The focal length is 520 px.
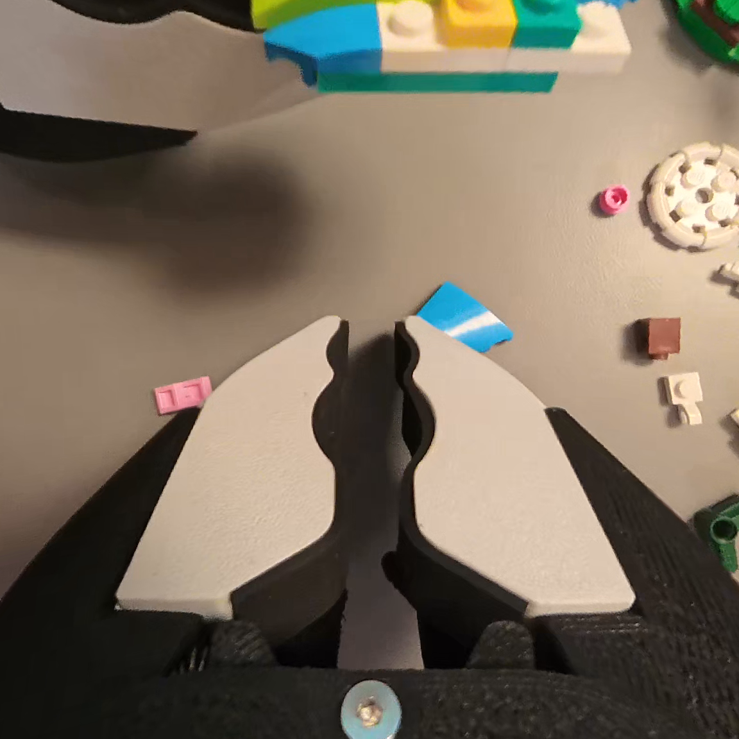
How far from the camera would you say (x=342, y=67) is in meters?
0.064

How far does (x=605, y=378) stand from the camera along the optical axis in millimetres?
148

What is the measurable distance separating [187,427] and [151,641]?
3.8 centimetres

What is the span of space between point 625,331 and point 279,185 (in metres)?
0.111

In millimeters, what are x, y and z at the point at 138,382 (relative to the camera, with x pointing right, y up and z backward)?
(-73, -3, -163)

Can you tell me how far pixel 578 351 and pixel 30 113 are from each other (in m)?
0.145

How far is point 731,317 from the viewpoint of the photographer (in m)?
0.143

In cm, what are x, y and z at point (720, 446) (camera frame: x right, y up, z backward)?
(9.8, -2.1, -14.5)

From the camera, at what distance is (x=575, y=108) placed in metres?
0.145

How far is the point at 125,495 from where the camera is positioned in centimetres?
7.9

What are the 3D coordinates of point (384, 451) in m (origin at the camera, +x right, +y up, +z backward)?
(0.004, -0.024, -0.156)

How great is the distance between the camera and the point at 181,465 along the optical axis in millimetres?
84

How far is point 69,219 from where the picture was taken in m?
0.163

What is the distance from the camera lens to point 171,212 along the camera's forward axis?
0.523 feet

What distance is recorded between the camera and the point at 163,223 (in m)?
0.160
